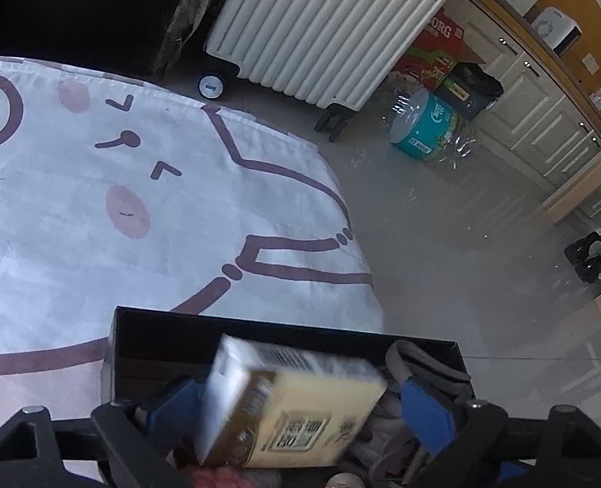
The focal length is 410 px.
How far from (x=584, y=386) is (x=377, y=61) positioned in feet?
3.23

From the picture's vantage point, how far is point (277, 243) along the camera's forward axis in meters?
0.31

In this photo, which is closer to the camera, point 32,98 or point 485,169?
point 32,98

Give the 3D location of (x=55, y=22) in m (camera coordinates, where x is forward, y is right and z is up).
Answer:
(0.481, -0.380, 0.362)

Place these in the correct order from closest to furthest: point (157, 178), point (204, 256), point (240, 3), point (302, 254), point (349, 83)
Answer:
point (204, 256) → point (157, 178) → point (302, 254) → point (240, 3) → point (349, 83)

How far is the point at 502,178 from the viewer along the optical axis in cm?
145.2

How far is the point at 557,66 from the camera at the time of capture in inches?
49.80

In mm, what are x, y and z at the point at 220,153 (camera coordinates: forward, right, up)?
(344, -69, 80)

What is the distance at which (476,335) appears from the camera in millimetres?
699

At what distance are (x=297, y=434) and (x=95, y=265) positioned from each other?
15.3 centimetres

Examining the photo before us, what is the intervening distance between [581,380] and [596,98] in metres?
2.09

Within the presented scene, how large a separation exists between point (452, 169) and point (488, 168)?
49.0cm

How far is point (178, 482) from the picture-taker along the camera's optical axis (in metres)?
0.06

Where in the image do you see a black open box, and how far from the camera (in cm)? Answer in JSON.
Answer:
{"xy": [285, 327], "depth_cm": 17.7}

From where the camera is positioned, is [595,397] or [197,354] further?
[595,397]

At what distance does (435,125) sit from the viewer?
0.92 m

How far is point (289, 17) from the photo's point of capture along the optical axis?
0.64 meters

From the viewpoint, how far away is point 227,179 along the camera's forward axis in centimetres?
32.8
